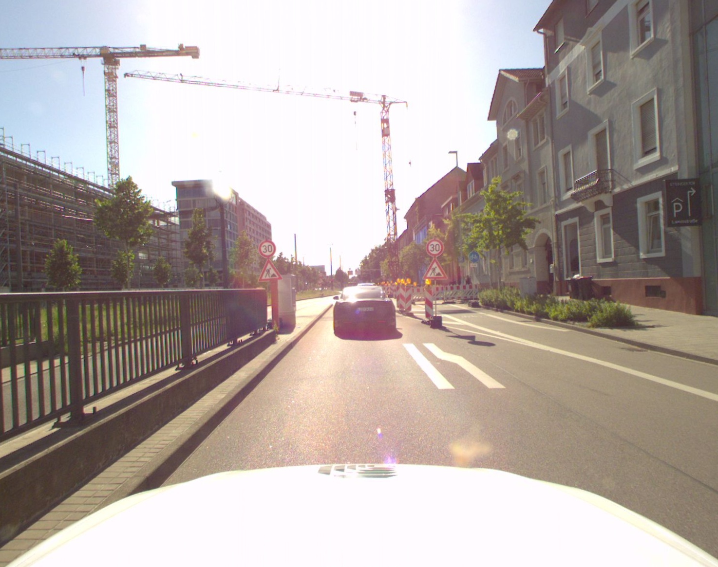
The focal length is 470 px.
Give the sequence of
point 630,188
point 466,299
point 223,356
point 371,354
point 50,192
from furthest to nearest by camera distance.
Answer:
point 50,192, point 466,299, point 630,188, point 371,354, point 223,356

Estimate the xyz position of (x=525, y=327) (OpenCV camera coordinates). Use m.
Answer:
(5.19, 1.37, 14.89)

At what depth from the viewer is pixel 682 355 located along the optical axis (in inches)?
379

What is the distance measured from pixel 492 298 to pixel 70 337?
21688 millimetres

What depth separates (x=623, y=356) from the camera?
9606 mm

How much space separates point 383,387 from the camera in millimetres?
6981

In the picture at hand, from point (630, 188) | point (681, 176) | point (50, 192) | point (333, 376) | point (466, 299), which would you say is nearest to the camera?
point (333, 376)

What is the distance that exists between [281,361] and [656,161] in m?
16.0

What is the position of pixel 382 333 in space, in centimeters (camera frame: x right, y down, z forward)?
(68, 148, 1420)

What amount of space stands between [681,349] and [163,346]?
9.87 m

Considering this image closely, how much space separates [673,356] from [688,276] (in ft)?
26.8

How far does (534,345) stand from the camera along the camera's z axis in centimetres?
1126

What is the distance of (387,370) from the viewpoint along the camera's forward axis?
8.37 meters

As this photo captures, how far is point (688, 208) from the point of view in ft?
49.9

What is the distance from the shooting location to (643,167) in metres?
18.3

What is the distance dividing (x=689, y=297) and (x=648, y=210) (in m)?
4.02

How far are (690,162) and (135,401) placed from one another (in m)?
17.9

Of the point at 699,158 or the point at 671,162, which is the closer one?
the point at 699,158

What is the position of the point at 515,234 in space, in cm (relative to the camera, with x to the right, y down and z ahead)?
(755, -232, 2313)

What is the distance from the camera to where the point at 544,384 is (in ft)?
23.2

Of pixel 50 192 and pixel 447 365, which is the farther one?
pixel 50 192

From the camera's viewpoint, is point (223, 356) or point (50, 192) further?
point (50, 192)

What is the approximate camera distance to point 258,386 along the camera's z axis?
713 centimetres
